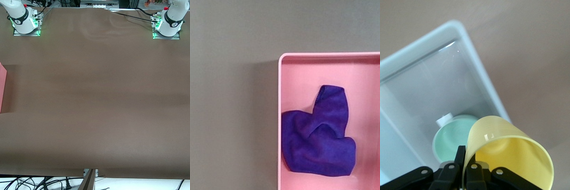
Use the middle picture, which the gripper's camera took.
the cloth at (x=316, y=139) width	13 cm
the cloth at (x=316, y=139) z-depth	56 cm
